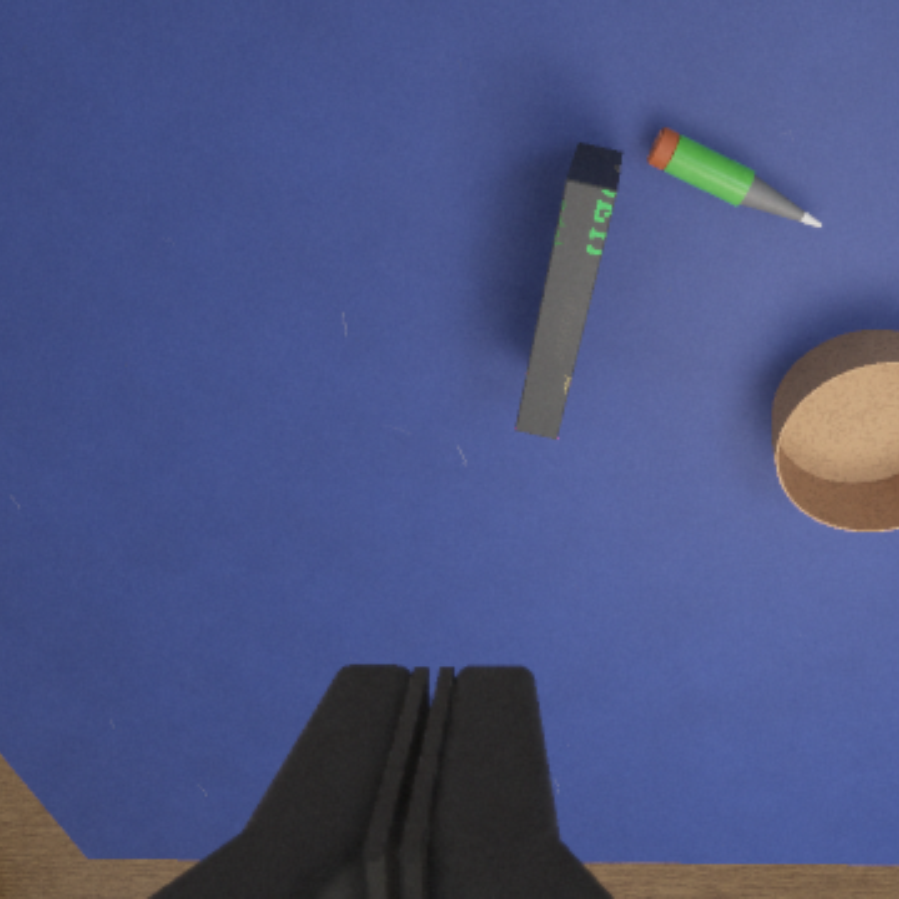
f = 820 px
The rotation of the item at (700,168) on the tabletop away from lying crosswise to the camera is 20°.
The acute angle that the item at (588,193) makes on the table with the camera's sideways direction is 83°.
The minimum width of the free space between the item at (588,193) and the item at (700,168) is 1.2 centimeters.
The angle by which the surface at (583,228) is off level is 0°.
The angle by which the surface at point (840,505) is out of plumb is 3°.
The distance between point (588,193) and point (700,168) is 7.1 centimeters.
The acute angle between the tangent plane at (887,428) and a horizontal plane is 0°.
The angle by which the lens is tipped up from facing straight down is 36°.
